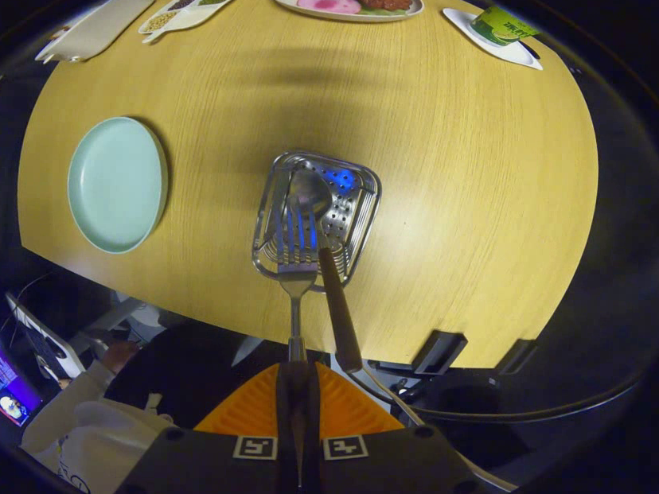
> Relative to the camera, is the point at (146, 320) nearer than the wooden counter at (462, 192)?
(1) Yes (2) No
2
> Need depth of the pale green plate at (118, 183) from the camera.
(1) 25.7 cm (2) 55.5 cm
1
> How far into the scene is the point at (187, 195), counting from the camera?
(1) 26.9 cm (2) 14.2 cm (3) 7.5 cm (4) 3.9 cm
1
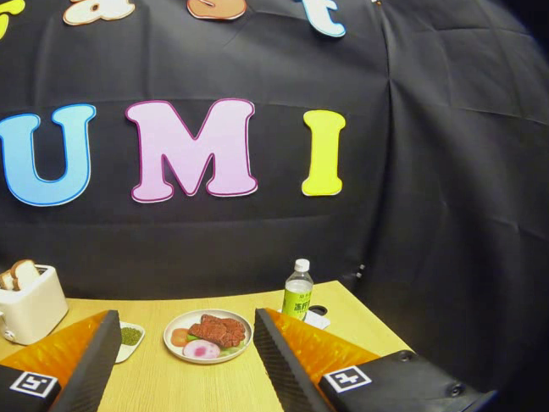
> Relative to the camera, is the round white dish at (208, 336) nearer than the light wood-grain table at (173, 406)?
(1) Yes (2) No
2
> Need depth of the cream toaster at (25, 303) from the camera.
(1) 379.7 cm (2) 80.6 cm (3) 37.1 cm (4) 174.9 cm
3
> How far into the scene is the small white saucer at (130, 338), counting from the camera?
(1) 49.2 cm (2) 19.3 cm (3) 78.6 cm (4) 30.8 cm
1
